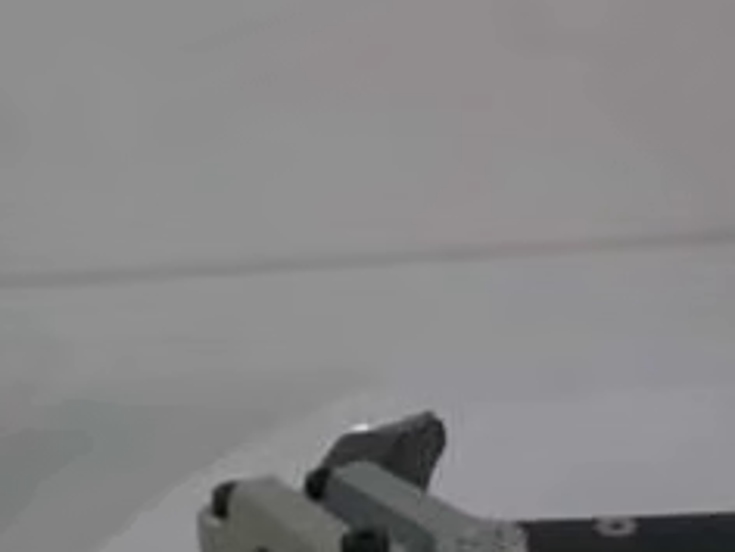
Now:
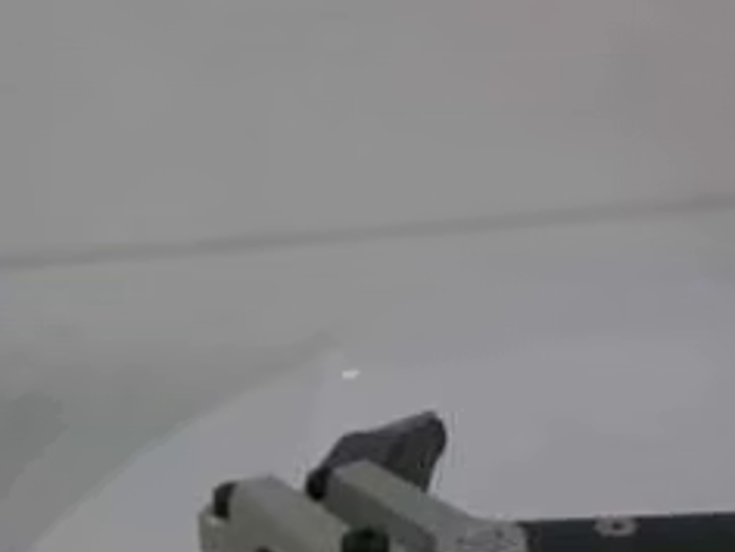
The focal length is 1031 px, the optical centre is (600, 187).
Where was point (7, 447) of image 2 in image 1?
[1, 488]
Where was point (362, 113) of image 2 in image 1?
[364, 141]
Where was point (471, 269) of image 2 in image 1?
[473, 304]
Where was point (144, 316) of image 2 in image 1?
[140, 345]
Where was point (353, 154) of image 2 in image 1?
[354, 181]
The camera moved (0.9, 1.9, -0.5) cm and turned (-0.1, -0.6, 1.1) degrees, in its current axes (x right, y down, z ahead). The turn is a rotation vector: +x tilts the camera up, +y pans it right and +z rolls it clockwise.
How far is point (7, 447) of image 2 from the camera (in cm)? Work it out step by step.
In image 1: (1, 488)
Lens distortion: too large to triangulate
Depth by eye ≈ 43.3 cm
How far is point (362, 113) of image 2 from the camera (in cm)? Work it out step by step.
In image 1: (364, 141)
Lens distortion: small
With the camera's turn undone = (364, 141) rotated by (0.1, 0.6, -1.1) degrees = (374, 144)
Shift in y = 144 - 113 = 31 px
Pixels from centre = 144 - 187 = -43 px
Depth = (focal length × move down - pixels from centre × move ahead) / shift = (1031 × 1.9 - (-43) × (-0.5)) / 31 = (1958.9 - 21.5) / 31 = 1937.4 / 31 = 62.5 cm
